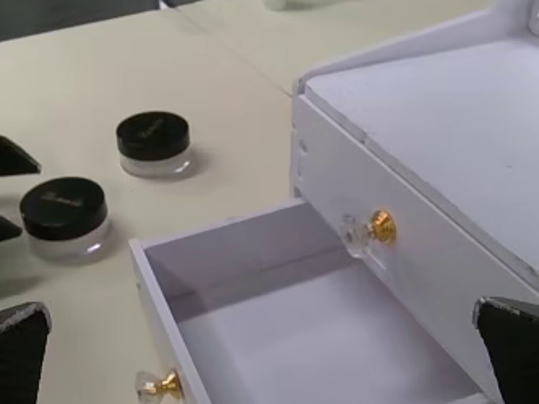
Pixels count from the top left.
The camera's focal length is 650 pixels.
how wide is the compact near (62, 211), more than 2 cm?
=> Yes
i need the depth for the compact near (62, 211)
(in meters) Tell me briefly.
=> From the lens, the compact near (62, 211) is about 0.39 m away.
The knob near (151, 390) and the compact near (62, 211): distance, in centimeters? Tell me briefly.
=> A string stretched from the knob near (151, 390) to the compact near (62, 211) would measure 16 cm.
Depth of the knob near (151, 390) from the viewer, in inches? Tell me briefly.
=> The z-distance from the camera to the knob near (151, 390) is 11 in.
